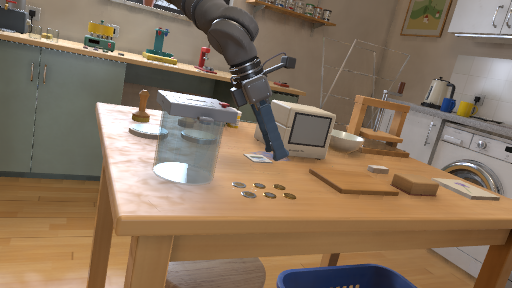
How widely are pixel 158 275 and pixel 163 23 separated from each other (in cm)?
259.8

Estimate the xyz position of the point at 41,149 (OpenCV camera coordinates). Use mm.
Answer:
(-1267, 32, 2164)

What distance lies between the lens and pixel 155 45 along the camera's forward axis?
8.444 ft

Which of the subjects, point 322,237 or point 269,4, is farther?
point 269,4

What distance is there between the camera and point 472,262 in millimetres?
2211

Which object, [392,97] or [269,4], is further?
[392,97]

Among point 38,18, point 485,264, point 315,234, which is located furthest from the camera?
point 38,18

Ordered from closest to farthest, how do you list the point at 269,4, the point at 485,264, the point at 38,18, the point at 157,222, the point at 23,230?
the point at 157,222, the point at 485,264, the point at 23,230, the point at 38,18, the point at 269,4

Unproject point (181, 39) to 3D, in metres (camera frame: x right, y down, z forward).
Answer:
(-0.588, -0.825, 2.894)

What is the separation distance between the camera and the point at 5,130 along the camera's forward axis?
2060 millimetres

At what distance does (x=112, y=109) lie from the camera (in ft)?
3.302

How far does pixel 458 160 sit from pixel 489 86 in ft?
2.698

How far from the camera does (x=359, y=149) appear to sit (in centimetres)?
119.1

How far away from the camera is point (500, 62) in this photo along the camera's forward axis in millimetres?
2711

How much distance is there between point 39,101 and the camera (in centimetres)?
208.8

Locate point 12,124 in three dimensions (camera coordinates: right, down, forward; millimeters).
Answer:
(-1372, -110, 2066)

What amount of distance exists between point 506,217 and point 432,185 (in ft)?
0.555

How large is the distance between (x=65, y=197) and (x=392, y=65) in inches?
121.56

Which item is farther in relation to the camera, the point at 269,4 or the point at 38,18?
the point at 269,4

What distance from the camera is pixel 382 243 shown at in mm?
737

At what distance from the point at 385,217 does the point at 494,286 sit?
55.4cm

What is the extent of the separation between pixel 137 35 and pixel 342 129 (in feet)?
7.213

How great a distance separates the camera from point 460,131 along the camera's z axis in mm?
2353
